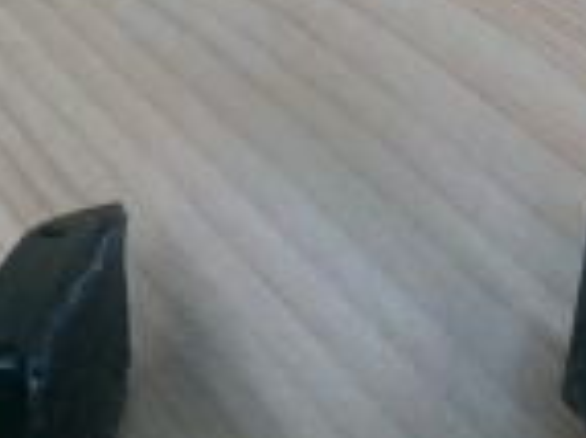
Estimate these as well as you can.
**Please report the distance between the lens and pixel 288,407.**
approx. 11 centimetres

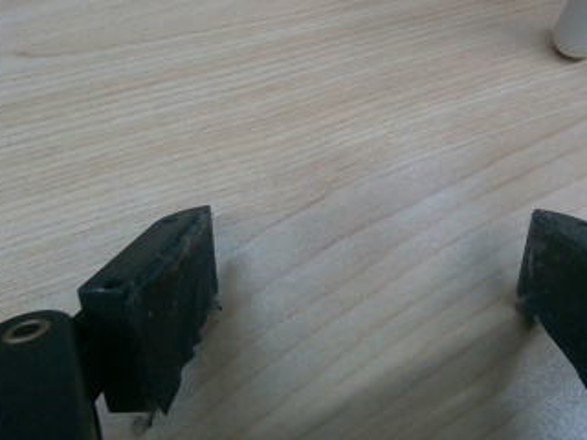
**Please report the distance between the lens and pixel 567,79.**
approx. 13 centimetres

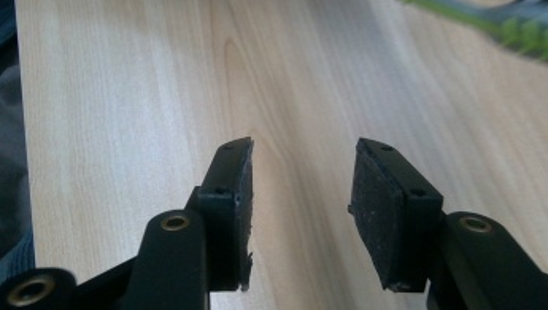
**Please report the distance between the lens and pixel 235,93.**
approx. 20 centimetres

